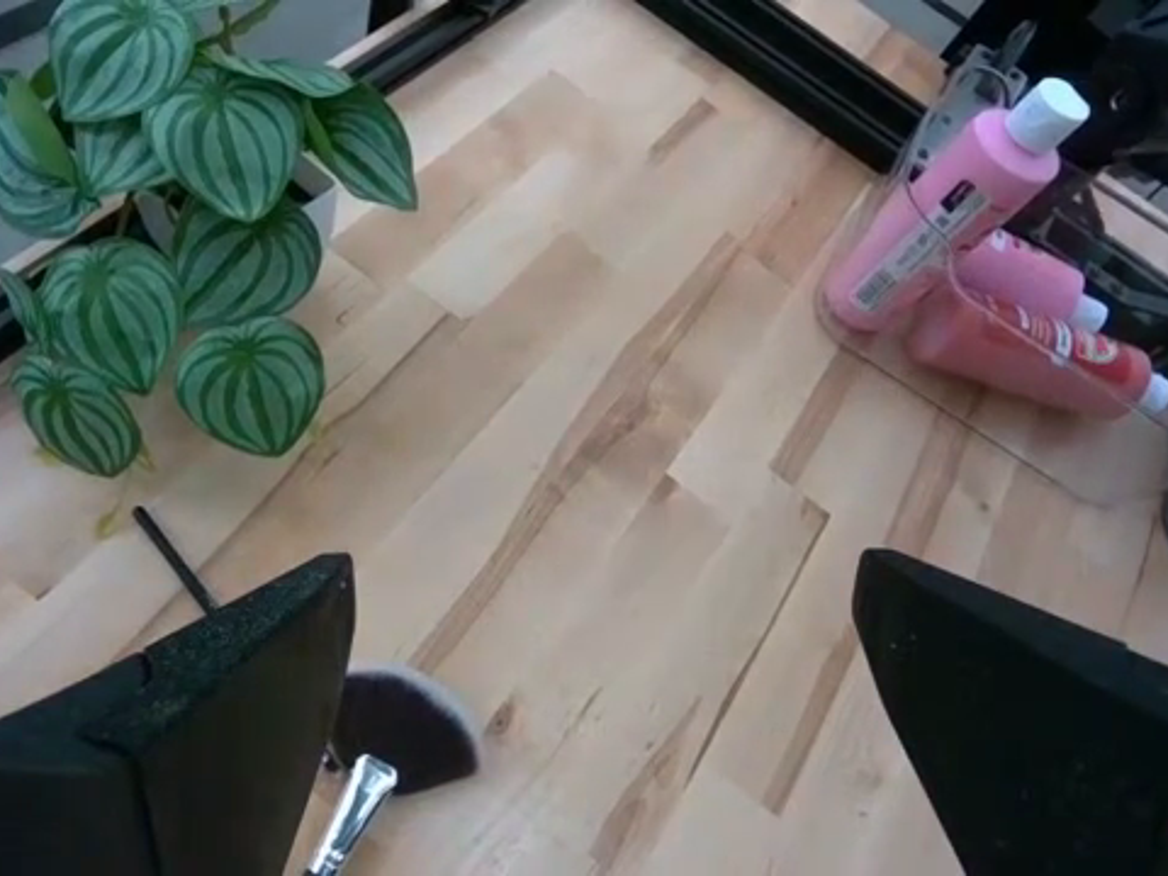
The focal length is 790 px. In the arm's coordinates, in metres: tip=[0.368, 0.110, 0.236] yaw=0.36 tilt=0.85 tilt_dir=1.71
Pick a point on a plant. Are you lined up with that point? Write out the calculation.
Plant: at (173, 120)
Going straight down, the gripper lands at: (415, 758)
Error right in the image ≈ -0.115 m
Error up in the image ≈ 0.200 m
Image right, in the arm's axes = (cos(yaw), sin(yaw)) = (cos(0.36), sin(0.36)) = (0.936, 0.352)
Image up, in the arm's axes = (-sin(yaw), cos(yaw)) = (-0.352, 0.936)
Move = error right × image right + error up × image up = -0.115 × (0.936, 0.352) + 0.200 × (-0.352, 0.936) = (-0.178, 0.147) m
Target = tip + move = (0.368, 0.110) + (-0.178, 0.147) = (0.190, 0.257) m
Length of the move = √((-0.178)² + 0.147²) = 0.231 m
Lined up (within 0.02 m)? 0.231 ≥ 0.02, so no
